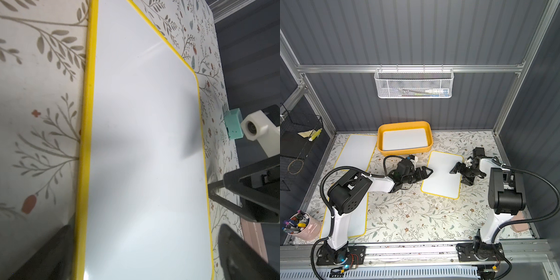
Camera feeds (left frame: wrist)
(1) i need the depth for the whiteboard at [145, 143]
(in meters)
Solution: 0.161 m
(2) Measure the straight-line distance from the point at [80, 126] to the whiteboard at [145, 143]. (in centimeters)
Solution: 6.7 cm
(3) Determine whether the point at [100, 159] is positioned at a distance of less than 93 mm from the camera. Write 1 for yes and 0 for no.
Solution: 0
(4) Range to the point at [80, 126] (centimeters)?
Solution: 11.4 cm
